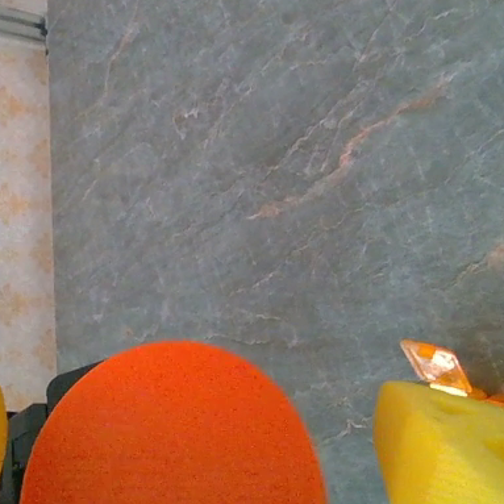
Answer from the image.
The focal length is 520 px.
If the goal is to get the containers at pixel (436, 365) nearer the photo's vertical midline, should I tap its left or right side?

right

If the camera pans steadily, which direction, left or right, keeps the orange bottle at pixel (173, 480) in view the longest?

left

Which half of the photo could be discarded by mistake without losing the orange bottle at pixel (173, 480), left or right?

right

